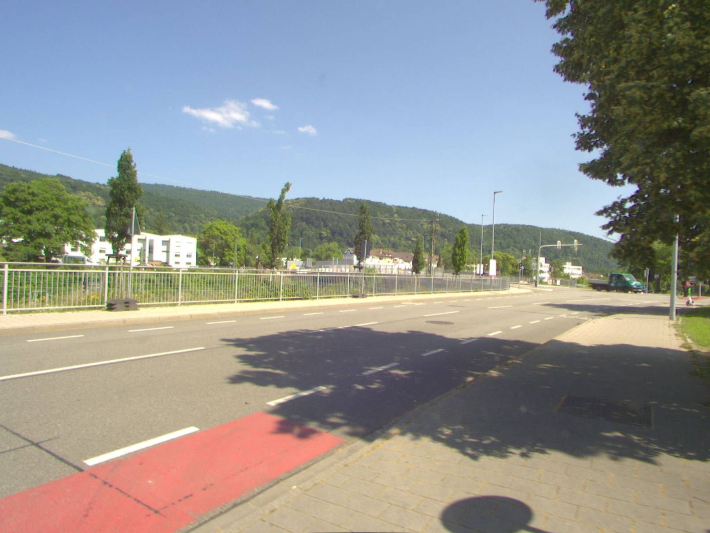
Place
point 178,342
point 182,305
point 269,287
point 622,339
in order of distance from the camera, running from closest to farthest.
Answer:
1. point 178,342
2. point 622,339
3. point 182,305
4. point 269,287

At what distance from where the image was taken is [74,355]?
22.0 ft

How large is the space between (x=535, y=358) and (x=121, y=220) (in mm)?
13577

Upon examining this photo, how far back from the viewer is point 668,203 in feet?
12.9

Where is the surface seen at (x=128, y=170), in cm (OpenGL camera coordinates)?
(-790, 323, -1540)

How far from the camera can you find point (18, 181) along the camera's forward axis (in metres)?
76.3

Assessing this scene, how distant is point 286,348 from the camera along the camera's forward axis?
8086 millimetres

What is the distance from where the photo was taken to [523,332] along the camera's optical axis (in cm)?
1222

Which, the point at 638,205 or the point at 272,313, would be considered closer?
the point at 638,205

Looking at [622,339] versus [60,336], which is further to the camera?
[622,339]

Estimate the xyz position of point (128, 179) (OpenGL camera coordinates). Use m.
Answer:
(-7.77, 2.87, -15.13)

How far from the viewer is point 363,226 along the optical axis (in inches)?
1042

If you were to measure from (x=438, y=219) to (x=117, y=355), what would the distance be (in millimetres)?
48514

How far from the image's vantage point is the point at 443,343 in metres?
9.64

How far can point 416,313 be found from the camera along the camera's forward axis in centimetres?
1590

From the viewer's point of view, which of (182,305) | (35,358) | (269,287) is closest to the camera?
(35,358)

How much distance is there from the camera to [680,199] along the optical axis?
378cm

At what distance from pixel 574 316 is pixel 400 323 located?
358 inches

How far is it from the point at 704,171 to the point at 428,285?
27394 mm

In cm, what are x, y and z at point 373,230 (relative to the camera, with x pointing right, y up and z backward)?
(116, 211, -2668)

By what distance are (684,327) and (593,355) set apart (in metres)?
7.35

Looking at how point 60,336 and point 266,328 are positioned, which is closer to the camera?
point 60,336

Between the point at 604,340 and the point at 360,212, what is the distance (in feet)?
59.4
